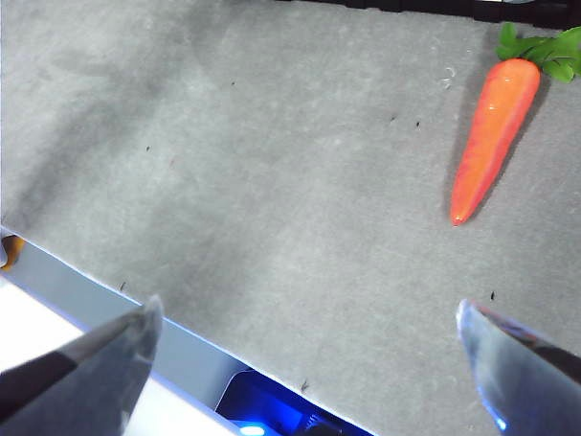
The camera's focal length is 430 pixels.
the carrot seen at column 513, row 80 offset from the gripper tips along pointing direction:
23.8 centimeters
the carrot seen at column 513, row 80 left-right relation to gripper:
Right
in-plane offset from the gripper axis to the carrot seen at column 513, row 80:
Right 15.5 centimeters / up 5.8 centimeters
